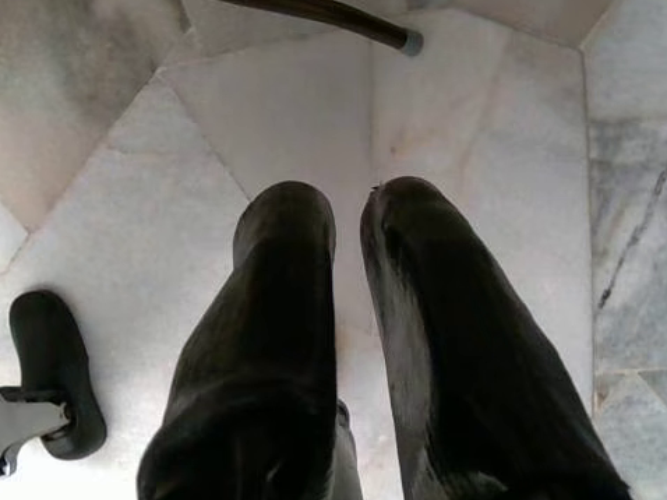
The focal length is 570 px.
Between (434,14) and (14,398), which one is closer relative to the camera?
(14,398)

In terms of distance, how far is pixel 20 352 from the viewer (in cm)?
60.7

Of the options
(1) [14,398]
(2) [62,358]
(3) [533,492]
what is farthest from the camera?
(2) [62,358]

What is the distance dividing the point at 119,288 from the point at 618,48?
63.3 cm

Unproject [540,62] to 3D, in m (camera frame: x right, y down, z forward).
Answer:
(0.236, -0.214, 0.640)

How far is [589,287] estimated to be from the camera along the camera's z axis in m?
0.65

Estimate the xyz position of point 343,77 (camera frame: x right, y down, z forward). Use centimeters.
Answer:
(1.2, -19.3, 63.3)

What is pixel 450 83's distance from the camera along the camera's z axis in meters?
0.64

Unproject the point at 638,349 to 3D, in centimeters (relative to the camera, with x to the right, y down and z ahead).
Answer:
(35.9, 11.7, 64.6)

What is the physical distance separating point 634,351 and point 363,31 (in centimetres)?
47.8

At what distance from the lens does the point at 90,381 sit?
0.63 meters

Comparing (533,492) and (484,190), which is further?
(484,190)

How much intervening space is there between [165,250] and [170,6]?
0.891ft

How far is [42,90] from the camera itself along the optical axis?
2.071 ft

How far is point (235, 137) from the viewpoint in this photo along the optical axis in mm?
631

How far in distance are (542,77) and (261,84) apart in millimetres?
319

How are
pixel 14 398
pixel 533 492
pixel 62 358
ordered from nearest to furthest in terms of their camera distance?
1. pixel 533 492
2. pixel 14 398
3. pixel 62 358

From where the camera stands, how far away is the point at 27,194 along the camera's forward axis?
24.91 inches

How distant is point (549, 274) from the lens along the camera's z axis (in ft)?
2.12

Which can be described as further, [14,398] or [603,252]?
[603,252]

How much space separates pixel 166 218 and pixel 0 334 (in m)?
0.24

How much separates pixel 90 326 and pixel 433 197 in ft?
2.02

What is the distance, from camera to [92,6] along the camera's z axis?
0.63 m
